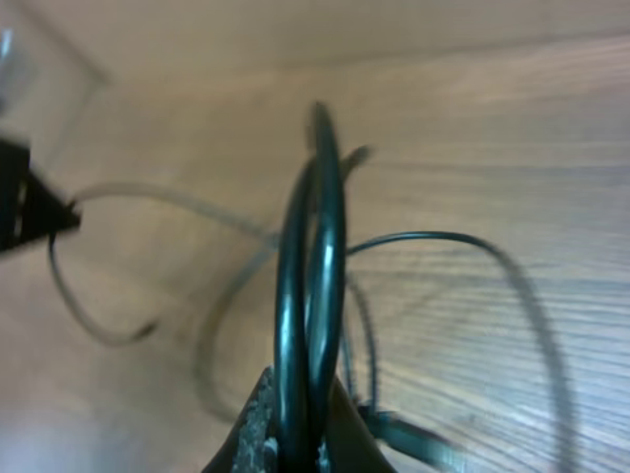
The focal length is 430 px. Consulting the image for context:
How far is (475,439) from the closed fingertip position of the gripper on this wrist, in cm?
29.5

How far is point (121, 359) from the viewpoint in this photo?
53.8 centimetres

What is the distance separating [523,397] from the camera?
32.9cm

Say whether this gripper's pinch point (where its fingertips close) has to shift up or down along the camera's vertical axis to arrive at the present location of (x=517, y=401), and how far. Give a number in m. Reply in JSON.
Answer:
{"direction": "down", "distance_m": 0.093}

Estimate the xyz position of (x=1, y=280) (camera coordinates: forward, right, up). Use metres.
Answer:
(0.755, -0.563, -0.079)

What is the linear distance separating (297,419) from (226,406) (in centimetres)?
41.0

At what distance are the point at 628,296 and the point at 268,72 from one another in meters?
0.548

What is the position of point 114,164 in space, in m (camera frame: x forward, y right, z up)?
(0.749, -0.355, 0.127)

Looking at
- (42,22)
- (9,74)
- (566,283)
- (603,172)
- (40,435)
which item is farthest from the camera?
(42,22)

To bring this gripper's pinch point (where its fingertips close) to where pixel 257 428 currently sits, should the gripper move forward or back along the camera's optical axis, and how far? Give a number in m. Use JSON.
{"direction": "back", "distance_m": 0.029}

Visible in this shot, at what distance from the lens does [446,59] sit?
51.0 centimetres

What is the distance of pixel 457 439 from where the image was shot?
1.104 feet

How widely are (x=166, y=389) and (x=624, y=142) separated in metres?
0.526

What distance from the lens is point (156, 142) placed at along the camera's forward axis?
2.358 feet

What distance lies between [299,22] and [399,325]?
1.354 ft

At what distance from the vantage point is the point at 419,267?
1.352 feet

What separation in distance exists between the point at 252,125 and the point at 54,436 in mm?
488

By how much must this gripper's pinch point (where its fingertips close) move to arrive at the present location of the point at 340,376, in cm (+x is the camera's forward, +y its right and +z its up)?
(30.4, 2.5, -9.6)

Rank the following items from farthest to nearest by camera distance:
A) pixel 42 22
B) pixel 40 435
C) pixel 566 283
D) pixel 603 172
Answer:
pixel 42 22, pixel 40 435, pixel 603 172, pixel 566 283

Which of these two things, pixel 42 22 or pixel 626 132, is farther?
pixel 42 22

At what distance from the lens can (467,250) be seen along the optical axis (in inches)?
15.66

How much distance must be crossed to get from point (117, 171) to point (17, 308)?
27.7 centimetres

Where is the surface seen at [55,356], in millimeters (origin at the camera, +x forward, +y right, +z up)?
(597, -367, -170)

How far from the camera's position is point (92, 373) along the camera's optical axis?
0.550 metres

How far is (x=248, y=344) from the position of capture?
1.514 ft

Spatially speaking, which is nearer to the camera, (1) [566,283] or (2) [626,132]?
(1) [566,283]

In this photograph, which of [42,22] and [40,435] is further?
[42,22]
